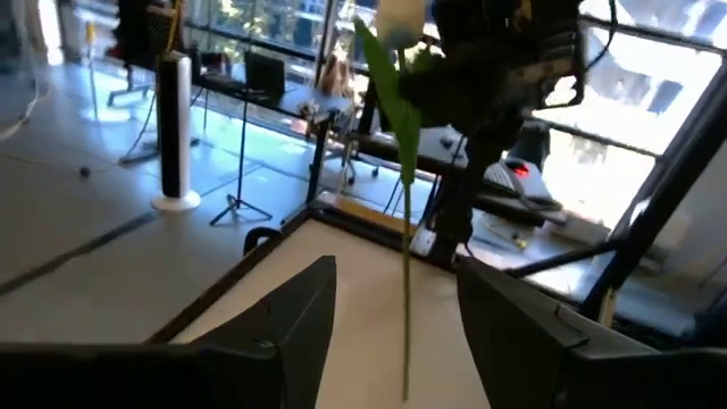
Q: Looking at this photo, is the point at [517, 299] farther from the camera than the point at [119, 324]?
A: No.
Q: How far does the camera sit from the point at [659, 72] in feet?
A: 9.2 feet.
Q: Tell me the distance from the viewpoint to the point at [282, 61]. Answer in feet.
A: 8.1 feet.
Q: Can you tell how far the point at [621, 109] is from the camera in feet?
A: 9.8 feet.
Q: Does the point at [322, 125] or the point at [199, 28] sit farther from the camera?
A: The point at [199, 28].
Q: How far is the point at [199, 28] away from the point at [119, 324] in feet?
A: 9.2 feet.
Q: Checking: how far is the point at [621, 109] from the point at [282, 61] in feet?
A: 9.0 feet.
